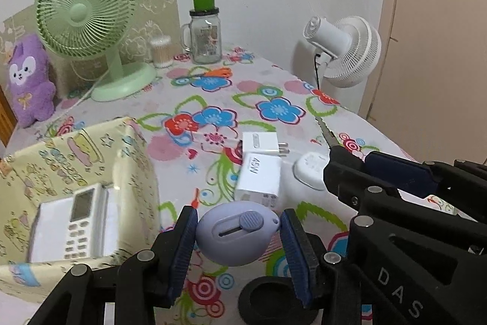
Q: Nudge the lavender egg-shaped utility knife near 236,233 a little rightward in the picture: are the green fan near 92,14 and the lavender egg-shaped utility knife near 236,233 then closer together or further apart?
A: Further apart.
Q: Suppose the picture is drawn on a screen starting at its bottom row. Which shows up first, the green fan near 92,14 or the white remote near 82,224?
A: The white remote.
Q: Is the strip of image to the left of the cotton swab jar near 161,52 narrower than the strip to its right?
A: Yes.
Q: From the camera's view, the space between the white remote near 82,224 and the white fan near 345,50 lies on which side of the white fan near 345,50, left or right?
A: Left.
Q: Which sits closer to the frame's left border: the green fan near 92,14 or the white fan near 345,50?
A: The green fan.
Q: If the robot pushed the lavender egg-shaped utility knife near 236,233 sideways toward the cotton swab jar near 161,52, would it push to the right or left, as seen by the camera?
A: Left.
